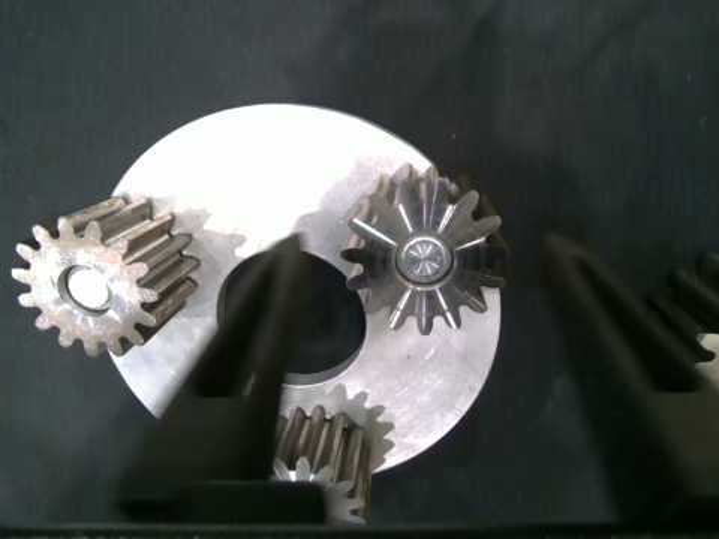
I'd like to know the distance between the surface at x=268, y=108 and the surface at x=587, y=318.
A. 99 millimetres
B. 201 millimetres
A
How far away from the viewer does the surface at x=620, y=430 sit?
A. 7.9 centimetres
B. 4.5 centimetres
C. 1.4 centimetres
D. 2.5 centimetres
A
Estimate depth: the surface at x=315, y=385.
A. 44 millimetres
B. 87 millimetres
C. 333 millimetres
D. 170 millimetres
D
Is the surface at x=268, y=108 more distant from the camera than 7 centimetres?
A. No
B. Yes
B
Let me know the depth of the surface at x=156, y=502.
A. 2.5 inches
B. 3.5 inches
A
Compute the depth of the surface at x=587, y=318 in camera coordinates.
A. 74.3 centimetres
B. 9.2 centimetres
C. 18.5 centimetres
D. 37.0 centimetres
B
